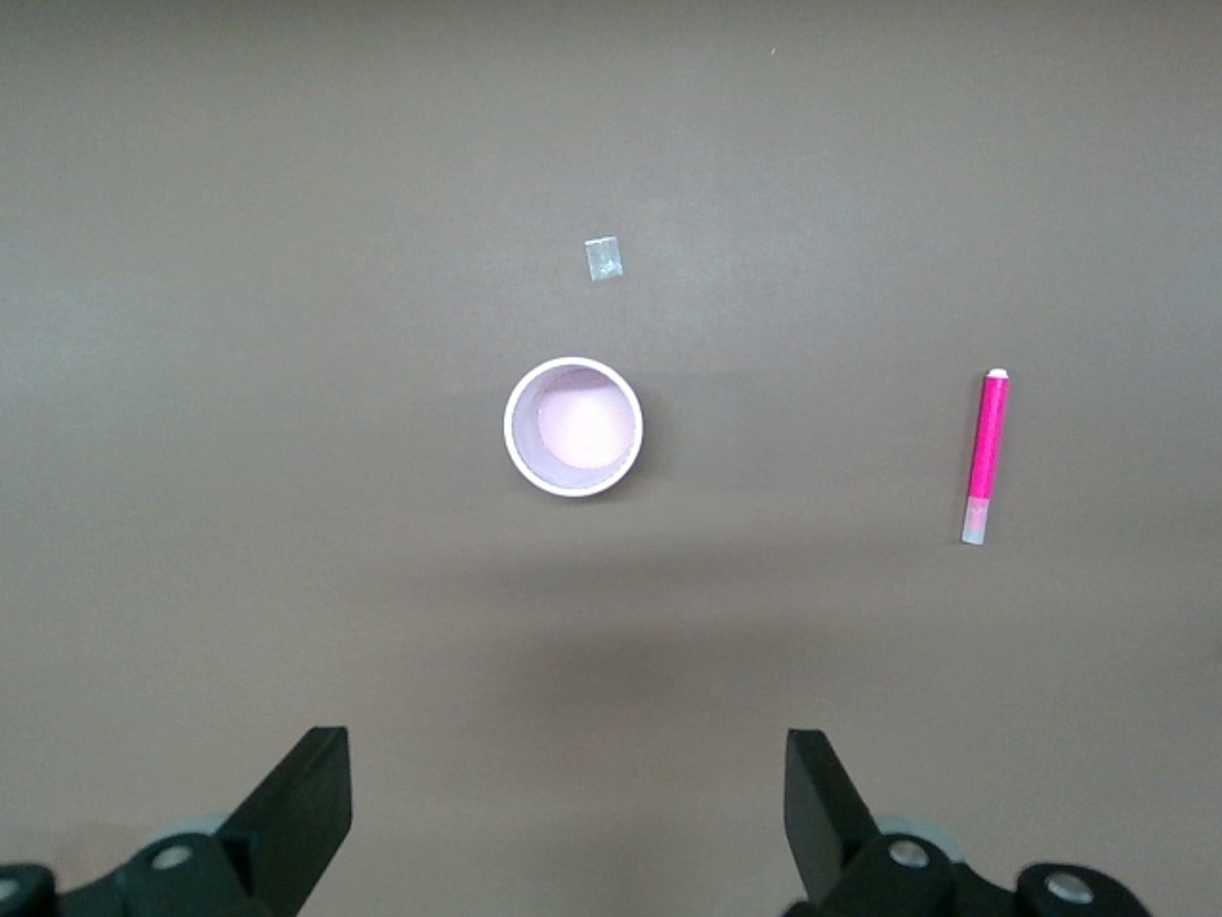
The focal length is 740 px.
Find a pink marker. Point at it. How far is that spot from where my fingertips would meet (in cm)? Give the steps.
Where the fingertips would meet: pixel (570, 746), depth ≈ 16.4 cm
Pink marker: pixel (990, 421), depth ≈ 54.8 cm
Ahead = object depth − fingertip depth = 54.8 − 16.4 = 38.4 cm
Right of the fingertips ≈ 28.8 cm
Down from the fingertips ≈ -9.6 cm
Distance = √(ahead² + right² + down²) = √(38.4² + 28.8² + (-9.6)²) = 49.0 cm
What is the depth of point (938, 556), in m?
0.572
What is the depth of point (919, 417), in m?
0.557
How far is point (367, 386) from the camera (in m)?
0.574
